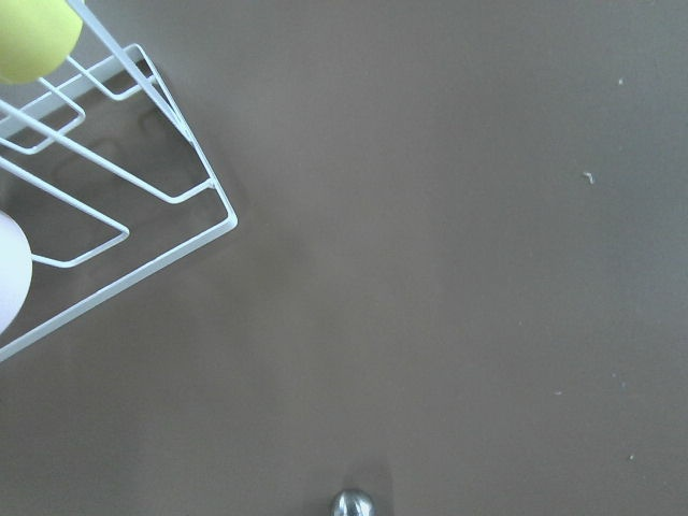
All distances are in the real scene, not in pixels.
how far is it the spot at column 31, row 163 to the spot at column 621, row 327 roughly 368 mm
What's the range from the camera to the spot at column 90, row 148? roughly 315 mm
What is the distance between the camera and the spot at column 621, row 327? roughly 279 mm
